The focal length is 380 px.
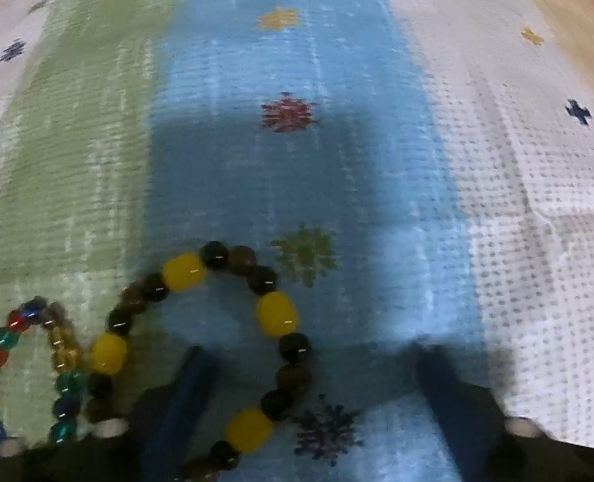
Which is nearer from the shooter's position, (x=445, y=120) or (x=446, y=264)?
(x=446, y=264)

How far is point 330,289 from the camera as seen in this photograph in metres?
0.120

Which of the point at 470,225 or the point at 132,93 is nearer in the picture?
the point at 470,225

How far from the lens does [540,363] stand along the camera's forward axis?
106mm

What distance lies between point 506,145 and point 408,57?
61 millimetres

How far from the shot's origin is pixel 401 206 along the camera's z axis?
12.8cm

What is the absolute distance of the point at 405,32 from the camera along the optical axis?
0.533ft

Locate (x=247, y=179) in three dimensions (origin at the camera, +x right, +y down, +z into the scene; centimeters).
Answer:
(-1.8, -2.2, 13.6)

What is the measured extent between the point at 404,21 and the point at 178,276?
6.45 inches

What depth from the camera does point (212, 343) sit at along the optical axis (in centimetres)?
11.6

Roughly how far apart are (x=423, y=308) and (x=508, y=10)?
198 mm

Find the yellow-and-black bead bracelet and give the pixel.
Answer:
(221, 349)

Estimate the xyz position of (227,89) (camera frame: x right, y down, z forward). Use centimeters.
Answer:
(-3.0, -6.6, 15.2)

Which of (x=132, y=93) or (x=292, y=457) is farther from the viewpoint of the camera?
(x=132, y=93)

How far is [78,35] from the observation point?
0.594ft

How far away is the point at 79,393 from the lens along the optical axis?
10.9 centimetres

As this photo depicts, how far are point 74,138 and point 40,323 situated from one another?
0.085 m

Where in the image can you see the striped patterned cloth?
[533, 123]

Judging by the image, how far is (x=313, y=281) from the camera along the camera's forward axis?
0.397 feet
